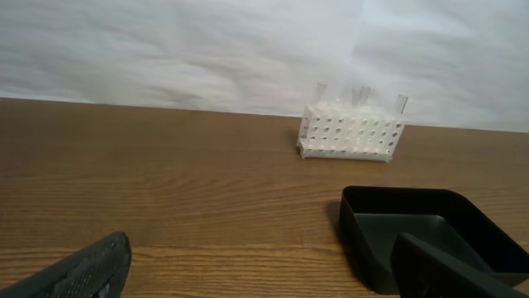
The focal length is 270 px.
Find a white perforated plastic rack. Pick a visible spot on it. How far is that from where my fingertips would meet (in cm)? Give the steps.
Where the fingertips would meet: pixel (259, 248), depth ~ 9.7 cm
White perforated plastic rack: pixel (348, 131), depth ~ 46.6 cm
Forward = object depth - fingertip depth = 46.6 - 9.7 = 36.9 cm
Right of the fingertips ~ 15.4 cm
Down from the fingertips ~ -6.8 cm
Distance = sqrt(forward**2 + right**2 + down**2) = sqrt(36.9**2 + 15.4**2 + (-6.8)**2) = 40.6 cm
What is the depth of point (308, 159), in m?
0.492
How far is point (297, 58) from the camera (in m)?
0.584
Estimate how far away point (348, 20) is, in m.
0.552
